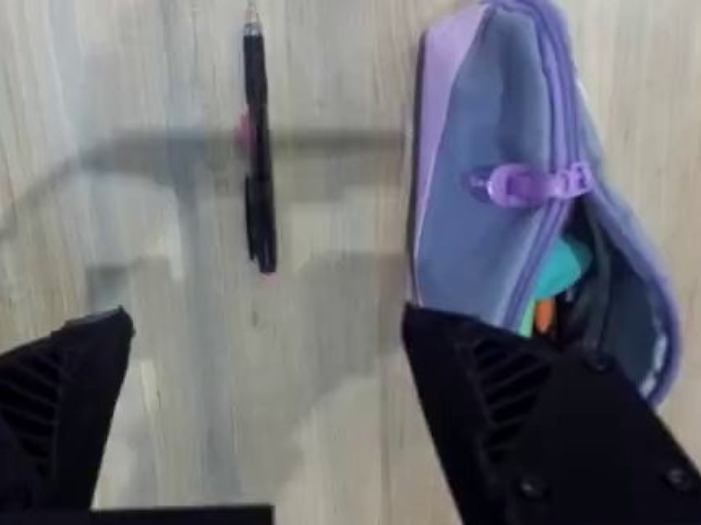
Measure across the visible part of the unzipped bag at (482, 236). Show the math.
Real span ~ 10.5 cm
Edge pixels: (413, 264), (610, 185)
Span in pixels = sqrt((610 - 413)**2 + (264 - 185)**2) = 212 px
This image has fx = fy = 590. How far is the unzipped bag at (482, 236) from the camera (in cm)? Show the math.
Distance from the camera = focal length * real span / span in pixels = 590 * 10.5 / 212 = 29.2 cm
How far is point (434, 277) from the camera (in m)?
0.317
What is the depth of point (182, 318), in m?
0.352
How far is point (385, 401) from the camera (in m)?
0.376
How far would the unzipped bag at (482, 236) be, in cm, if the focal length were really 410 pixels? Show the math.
Distance from the camera = focal length * real span / span in pixels = 410 * 10.5 / 212 = 20.3 cm
